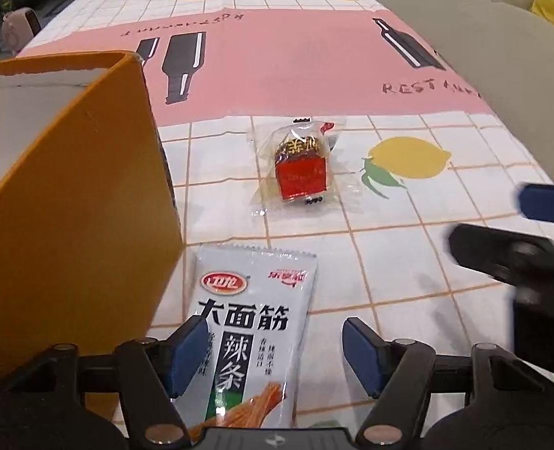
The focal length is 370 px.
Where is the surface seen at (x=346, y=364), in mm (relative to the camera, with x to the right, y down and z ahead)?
(33, 65, 164)

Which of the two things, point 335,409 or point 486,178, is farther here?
point 486,178

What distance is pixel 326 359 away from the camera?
166 millimetres

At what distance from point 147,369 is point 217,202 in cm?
15.4

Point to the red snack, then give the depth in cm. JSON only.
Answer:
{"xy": [303, 166], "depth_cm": 20.6}

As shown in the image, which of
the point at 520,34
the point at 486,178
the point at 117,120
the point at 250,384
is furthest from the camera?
the point at 520,34

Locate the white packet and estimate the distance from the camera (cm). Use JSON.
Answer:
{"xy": [253, 338], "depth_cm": 16.2}

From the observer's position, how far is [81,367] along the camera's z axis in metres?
0.083

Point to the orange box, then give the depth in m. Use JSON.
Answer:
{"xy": [74, 224], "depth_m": 0.105}

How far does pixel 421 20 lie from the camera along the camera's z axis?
48.5 cm

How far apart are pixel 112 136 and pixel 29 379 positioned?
3.24 inches

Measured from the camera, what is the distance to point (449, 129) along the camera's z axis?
0.929 feet

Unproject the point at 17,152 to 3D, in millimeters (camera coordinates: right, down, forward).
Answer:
(-154, -44, 180)

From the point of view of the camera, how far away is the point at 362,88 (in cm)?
32.1

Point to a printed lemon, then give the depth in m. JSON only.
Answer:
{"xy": [411, 159], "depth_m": 0.258}

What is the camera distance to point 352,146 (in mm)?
266

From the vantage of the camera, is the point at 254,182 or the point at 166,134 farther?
the point at 166,134

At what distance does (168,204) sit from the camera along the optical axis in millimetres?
174

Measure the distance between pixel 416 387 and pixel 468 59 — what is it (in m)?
0.458

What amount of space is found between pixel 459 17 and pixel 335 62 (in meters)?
0.357

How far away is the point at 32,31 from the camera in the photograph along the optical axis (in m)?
1.398
